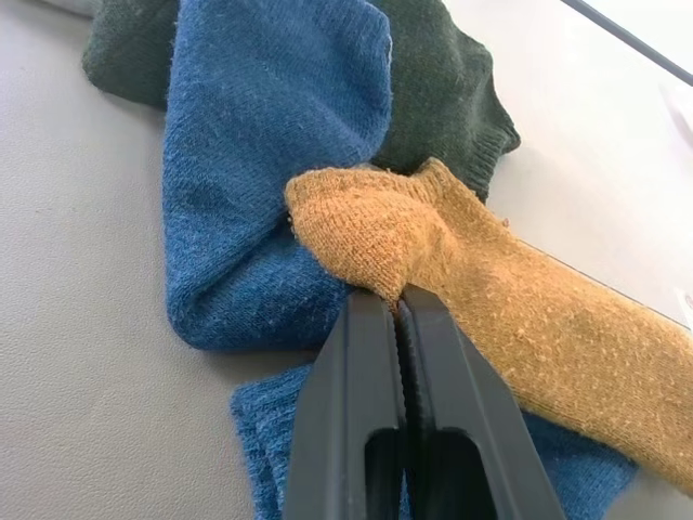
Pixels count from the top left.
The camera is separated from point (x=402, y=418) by 2.4 inches.
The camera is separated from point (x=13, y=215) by 4.1 inches.
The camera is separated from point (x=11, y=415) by 3.3 inches.
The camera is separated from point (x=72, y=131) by 4.9 inches.
